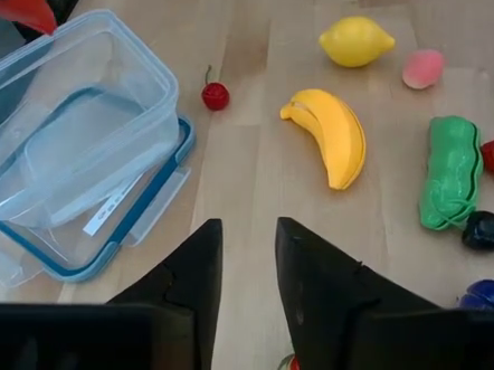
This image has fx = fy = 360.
Question: If the arm picks up the tupperware at pixel (70, 135) and sets it down on the cherry at pixel (215, 96), is its sideways motion in the image leftward?
Answer: No

Question: Should I tell a person facing the camera to turn to their left from the cherry at pixel (215, 96) to find the tupperware at pixel (70, 135)?
Answer: No

